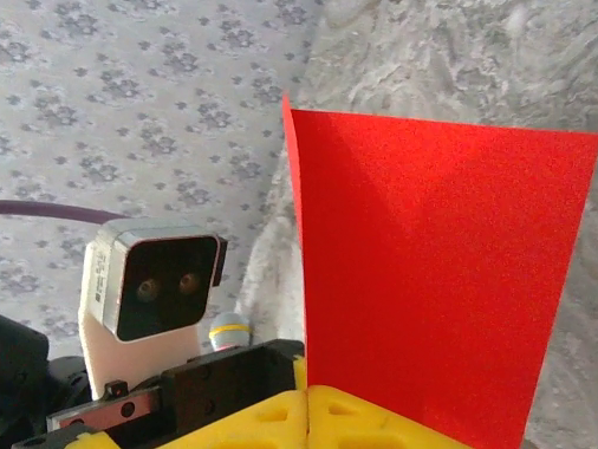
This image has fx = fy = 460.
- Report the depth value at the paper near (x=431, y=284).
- 0.101 meters or so.
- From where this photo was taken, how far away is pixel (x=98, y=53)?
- It's 0.590 meters away.
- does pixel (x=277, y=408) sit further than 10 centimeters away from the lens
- no
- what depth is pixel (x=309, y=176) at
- About 0.102 meters from the camera.
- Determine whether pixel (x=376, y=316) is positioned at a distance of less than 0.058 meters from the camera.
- no
